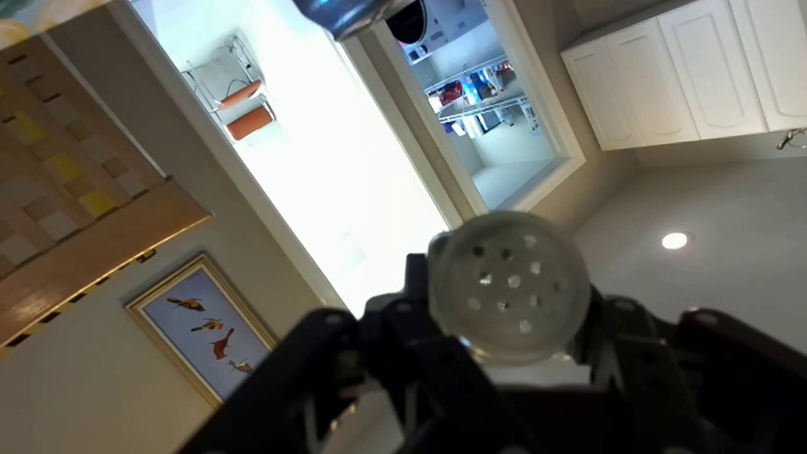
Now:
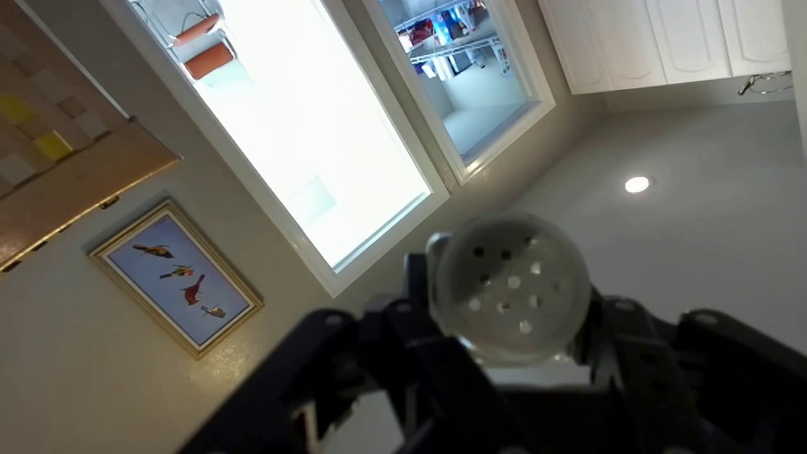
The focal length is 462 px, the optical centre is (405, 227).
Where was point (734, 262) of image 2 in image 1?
[786, 324]
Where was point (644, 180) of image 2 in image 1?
[682, 237]
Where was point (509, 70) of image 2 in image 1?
[537, 127]
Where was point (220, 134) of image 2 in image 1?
[256, 191]
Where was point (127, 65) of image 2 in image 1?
[174, 128]
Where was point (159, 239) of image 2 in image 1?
[192, 292]
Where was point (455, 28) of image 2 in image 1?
[484, 89]
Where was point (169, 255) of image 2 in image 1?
[200, 308]
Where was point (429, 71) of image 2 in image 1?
[459, 129]
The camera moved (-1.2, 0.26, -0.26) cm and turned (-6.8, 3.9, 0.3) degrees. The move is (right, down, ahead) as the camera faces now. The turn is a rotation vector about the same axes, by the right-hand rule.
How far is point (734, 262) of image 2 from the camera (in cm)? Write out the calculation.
Same point in image 1: (786, 324)
Lens distortion: small
Corrected for the turn = (786, 324) rotated by (6.8, -3.9, -0.3) degrees = (731, 263)
Shift in x = 731 - 734 = -3 px, too small to triangulate
Depth ≈ 197.7 cm
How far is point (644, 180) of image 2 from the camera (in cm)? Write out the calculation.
Same point in image 1: (682, 237)
Lens distortion: small
Corrected for the turn = (682, 237) rotated by (6.8, -3.9, -0.3) degrees = (642, 181)
Shift in x = 642 - 644 = -2 px, too small to triangulate
Depth ≈ 270.1 cm
